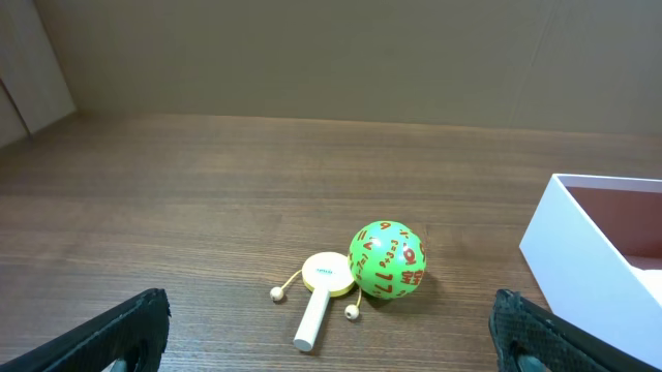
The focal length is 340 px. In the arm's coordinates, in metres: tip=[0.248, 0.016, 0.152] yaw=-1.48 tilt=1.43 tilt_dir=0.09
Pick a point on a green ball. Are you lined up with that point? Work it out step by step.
Green ball: at (387, 252)
Where the gripper would land if lowered vertically: below the picture
Offset right in the picture ≈ 0.047 m
Offset up in the picture ≈ 0.128 m
Picture right, in the arm's axes = (cos(yaw), sin(yaw)) = (cos(-1.48), sin(-1.48)) = (0.091, -0.996)
Picture up, in the arm's axes = (-sin(yaw), cos(yaw)) = (0.996, 0.091)
Move = offset right × picture right + offset up × picture up = 0.047 × (0.091, -0.996) + 0.128 × (0.996, 0.091) = (0.132, -0.035) m
Target = tip + move = (0.248, 0.016) + (0.132, -0.035) = (0.380, -0.019) m
Distance to move = √(0.132² + (-0.035)²) = 0.137 m
Lined up (within 0.02 m)? 0.137 ≥ 0.02, so no
